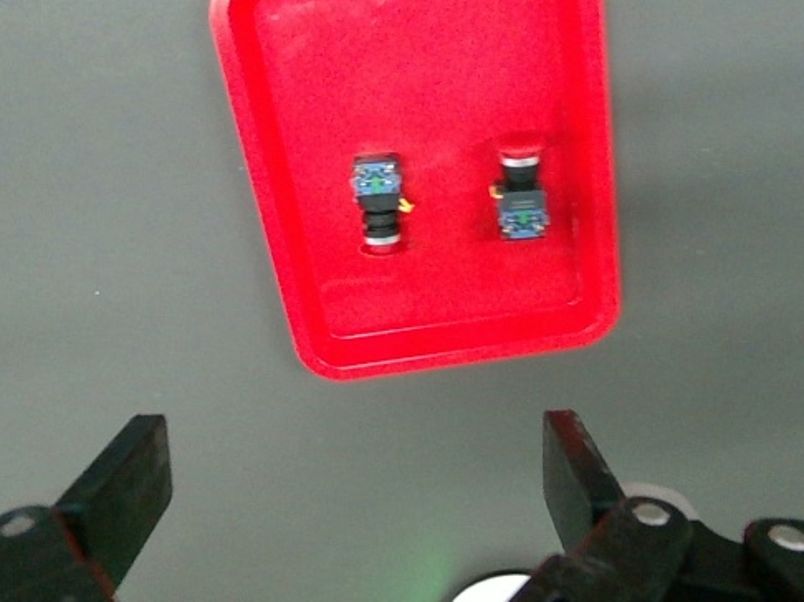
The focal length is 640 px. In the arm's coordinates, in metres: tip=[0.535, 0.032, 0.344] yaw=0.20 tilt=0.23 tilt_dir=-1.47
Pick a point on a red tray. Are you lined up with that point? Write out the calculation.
Red tray: at (411, 338)
Where the gripper would land: (394, 154)
Gap right in the image: about 0.011 m
Gap up in the image: about -0.164 m
Image right, in the arm's axes = (cos(yaw), sin(yaw)) = (cos(0.20), sin(0.20)) = (0.980, 0.199)
Image up, in the arm's axes = (-sin(yaw), cos(yaw)) = (-0.199, 0.980)
Move = gap right * image right + gap up * image up = 0.011 * (0.980, 0.199) + (-0.164) * (-0.199, 0.980) = (0.043, -0.159) m
Target = tip + move = (0.535, 0.032) + (0.043, -0.159) = (0.578, -0.127) m
Distance to move = sqrt(0.043^2 + (-0.159)^2) = 0.165 m
Lined up (within 0.02 m)? 0.165 >= 0.02, so no
